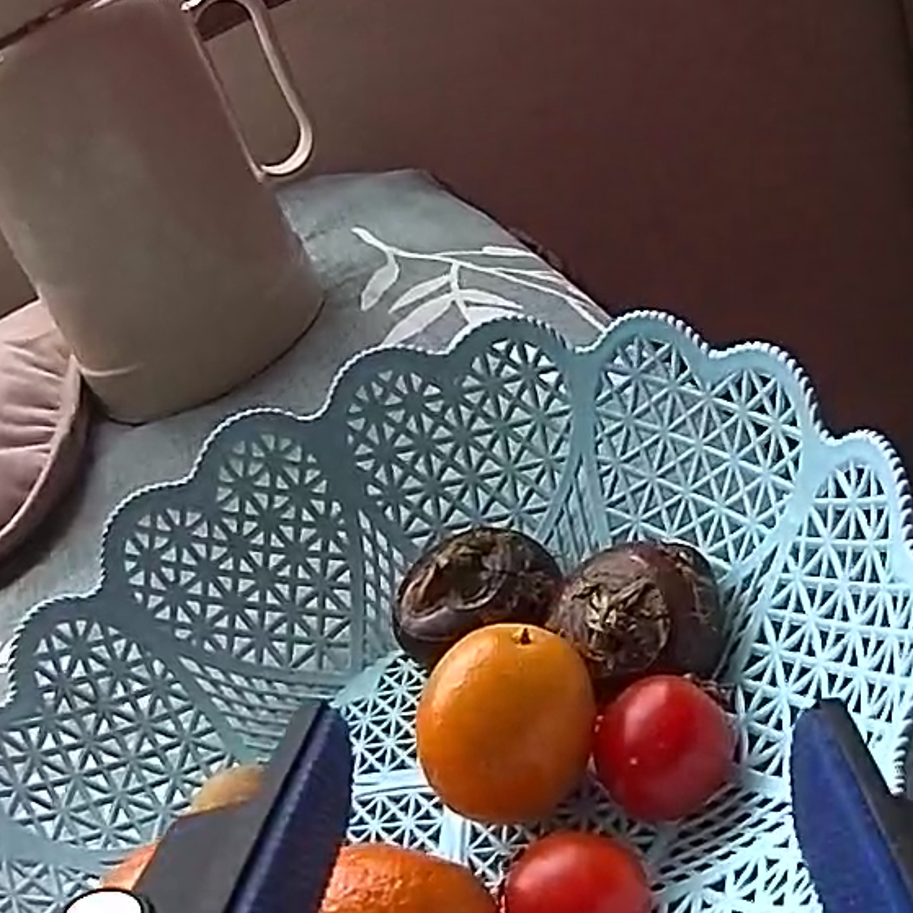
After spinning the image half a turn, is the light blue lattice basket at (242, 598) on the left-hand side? no
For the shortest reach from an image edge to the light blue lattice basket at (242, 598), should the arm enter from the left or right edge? left
